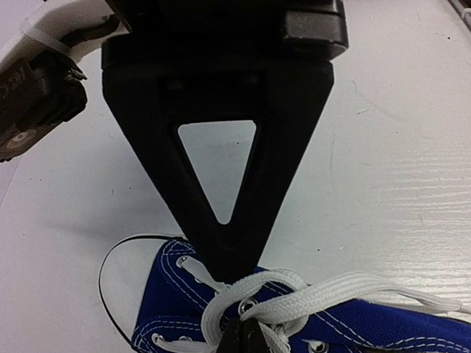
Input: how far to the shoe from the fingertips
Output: 1.4 inches away.
